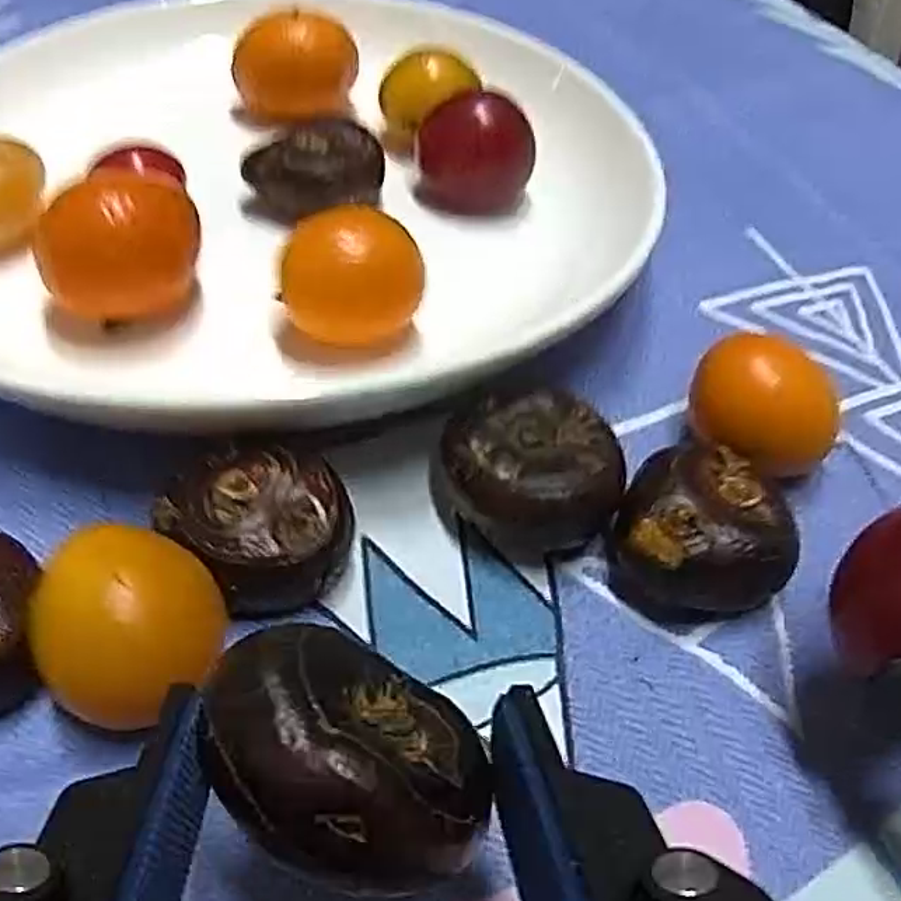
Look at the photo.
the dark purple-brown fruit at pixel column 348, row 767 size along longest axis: 1.7in
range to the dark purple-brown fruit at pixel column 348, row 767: 4.0in
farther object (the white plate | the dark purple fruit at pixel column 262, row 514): The white plate
